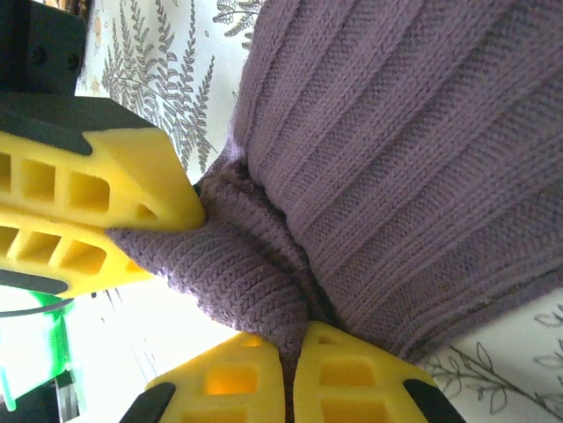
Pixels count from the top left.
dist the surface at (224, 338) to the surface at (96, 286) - 3 inches
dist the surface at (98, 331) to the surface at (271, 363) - 17 inches
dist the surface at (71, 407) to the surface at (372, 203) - 33 inches
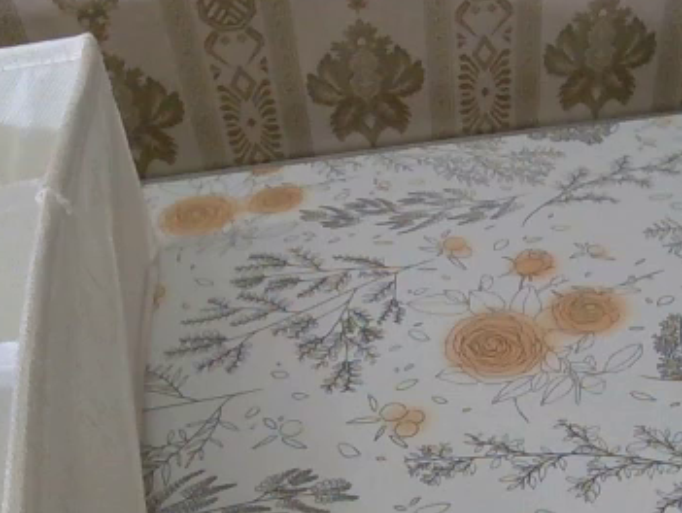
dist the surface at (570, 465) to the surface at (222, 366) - 5 inches
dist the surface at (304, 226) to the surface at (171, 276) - 3 inches
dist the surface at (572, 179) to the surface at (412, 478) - 8 inches
